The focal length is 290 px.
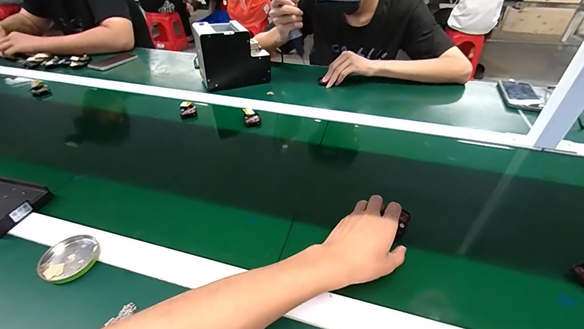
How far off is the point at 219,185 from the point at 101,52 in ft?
2.017

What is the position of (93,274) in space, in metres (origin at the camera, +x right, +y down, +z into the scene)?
(-0.254, 0.139, 0.372)

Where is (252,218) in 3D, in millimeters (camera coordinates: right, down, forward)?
(-61, 83, 443)

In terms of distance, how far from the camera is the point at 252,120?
0.660 meters

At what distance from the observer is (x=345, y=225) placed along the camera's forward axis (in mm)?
368

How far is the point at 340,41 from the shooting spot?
996 mm

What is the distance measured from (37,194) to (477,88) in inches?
40.76

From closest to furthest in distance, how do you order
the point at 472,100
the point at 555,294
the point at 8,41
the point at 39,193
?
the point at 555,294 < the point at 39,193 < the point at 472,100 < the point at 8,41

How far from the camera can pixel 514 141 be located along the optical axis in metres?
0.592

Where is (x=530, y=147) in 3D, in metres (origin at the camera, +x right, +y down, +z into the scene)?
(0.480, -0.034, 0.583)

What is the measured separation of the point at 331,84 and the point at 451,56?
34.3 cm

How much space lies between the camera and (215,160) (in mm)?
851

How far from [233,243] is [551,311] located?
40.6cm

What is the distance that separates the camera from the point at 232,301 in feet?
0.823

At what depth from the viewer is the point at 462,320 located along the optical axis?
0.328 metres

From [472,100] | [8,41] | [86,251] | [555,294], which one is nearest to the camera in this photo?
[555,294]

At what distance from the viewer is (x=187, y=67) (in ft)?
2.937

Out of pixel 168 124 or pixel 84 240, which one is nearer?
pixel 84 240

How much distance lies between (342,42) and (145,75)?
2.255 feet

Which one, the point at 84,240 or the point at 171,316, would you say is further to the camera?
the point at 84,240

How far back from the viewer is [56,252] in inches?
15.34

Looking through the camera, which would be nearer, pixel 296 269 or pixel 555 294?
pixel 296 269

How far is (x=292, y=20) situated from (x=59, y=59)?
74.9 centimetres
